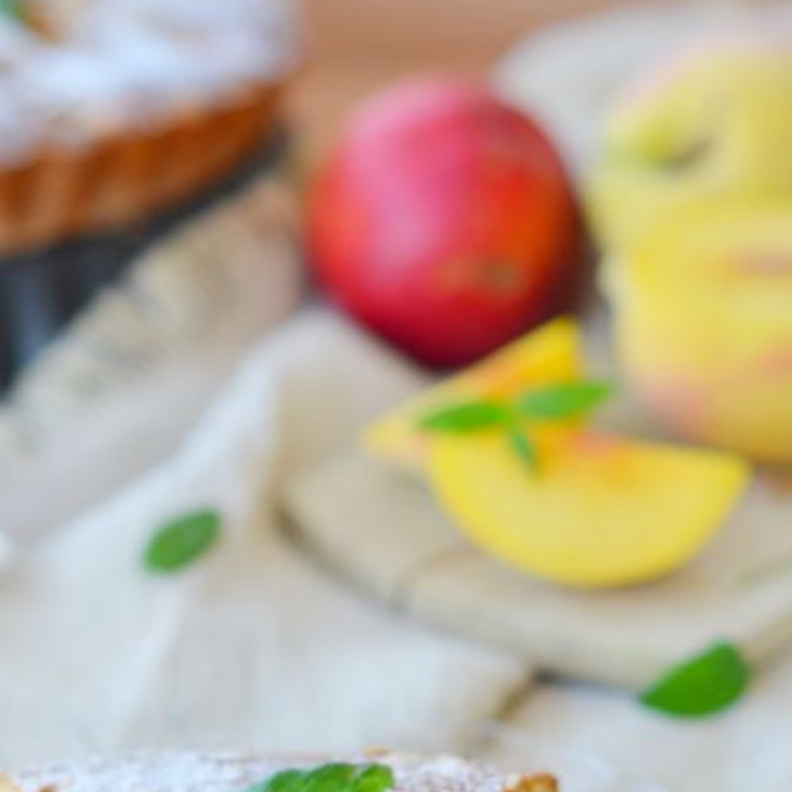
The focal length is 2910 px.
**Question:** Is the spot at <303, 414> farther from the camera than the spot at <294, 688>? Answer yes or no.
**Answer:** Yes

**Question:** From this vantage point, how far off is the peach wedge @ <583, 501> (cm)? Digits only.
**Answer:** 66.0

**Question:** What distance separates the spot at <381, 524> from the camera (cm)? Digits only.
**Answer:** 68.6

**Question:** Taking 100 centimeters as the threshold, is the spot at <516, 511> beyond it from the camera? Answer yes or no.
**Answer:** No

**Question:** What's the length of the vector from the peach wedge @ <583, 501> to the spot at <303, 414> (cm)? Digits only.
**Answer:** 10.4

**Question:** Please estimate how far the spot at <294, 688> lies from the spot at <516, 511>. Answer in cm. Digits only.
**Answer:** 6.9

